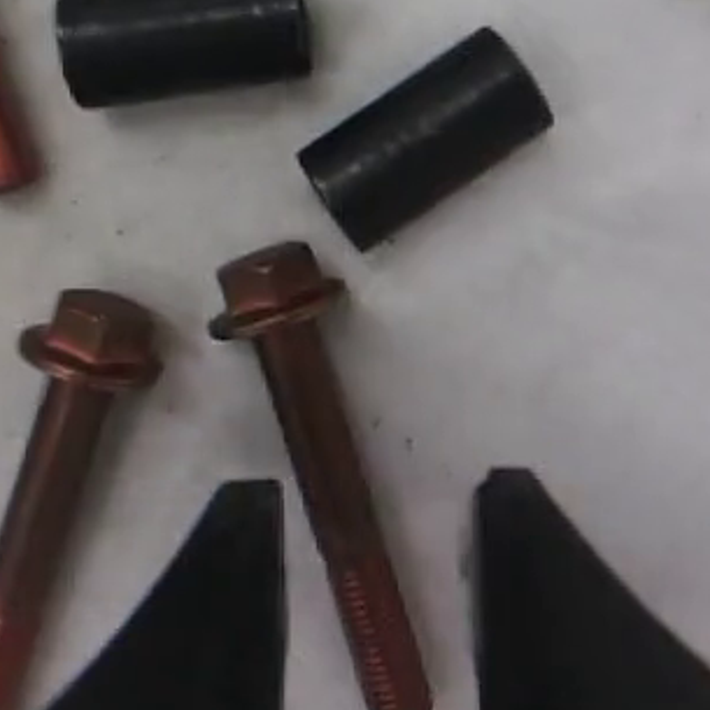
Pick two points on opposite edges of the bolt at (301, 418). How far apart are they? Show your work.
Physical size ≈ 6.3 cm
Edge pixels: (265, 249), (356, 675)
Apparent size = sqrt((356 - 265)^2 + (675 - 249)^2) = 436 px
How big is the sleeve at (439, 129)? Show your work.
Physical size ≈ 3.2 cm
Edge pixels: (327, 206), (527, 69)
Apparent size = sqrt((527 - 327)^2 + (206 - 69)^2) = 242 px
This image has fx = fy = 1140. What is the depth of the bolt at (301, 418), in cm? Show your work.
Depth = focal length * physical size / apparent size = 1140 * 6.3 / 436 = 16.5 cm
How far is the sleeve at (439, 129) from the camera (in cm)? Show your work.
Depth = focal length * physical size / apparent size = 1140 * 3.2 / 242 = 15.1 cm
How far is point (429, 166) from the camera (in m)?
0.15
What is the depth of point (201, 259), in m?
0.17
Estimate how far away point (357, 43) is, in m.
0.16
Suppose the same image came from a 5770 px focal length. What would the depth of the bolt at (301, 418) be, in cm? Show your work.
Depth = focal length * physical size / apparent size = 5770 * 6.3 / 436 = 83.4 cm
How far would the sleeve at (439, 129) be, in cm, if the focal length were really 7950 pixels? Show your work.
Depth = focal length * physical size / apparent size = 7950 * 3.2 / 242 = 105.1 cm
